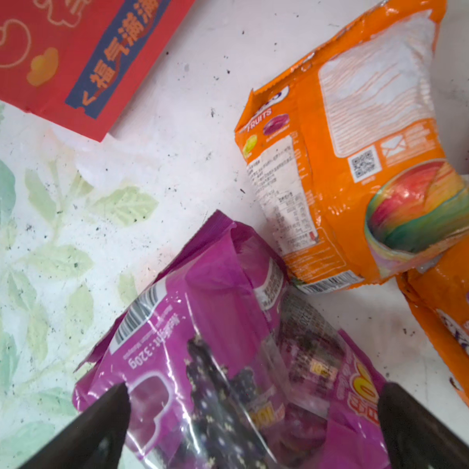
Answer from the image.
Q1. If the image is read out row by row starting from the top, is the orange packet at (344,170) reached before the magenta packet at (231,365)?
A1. Yes.

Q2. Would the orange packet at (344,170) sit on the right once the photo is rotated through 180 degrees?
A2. No.

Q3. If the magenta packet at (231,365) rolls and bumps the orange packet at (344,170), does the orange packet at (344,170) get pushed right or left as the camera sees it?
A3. Right.

